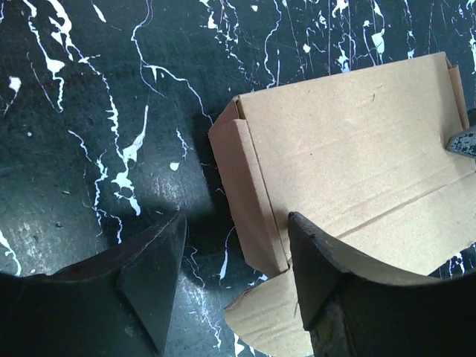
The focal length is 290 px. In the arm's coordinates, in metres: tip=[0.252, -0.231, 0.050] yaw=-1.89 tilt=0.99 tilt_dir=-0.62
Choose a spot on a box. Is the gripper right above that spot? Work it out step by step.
Box: at (343, 149)
Spot straight below the gripper: (209, 214)
Offset right in the image ≈ 0.061 m
Offset up in the image ≈ 0.039 m
Image right, in the arm's axes = (cos(yaw), sin(yaw)) = (cos(-1.89), sin(-1.89)) = (-0.314, -0.949)
Image up, in the arm's axes = (-sin(yaw), cos(yaw)) = (0.949, -0.314)
Move = offset right × image right + offset up × image up = 0.061 × (-0.314, -0.949) + 0.039 × (0.949, -0.314) = (0.018, -0.070) m
Goal = tip + move = (0.252, -0.231) + (0.018, -0.070) = (0.270, -0.301) m
Distance to move = √(0.018² + (-0.070)²) = 0.072 m
Lined up (within 0.02 m)? 0.072 ≥ 0.02, so no
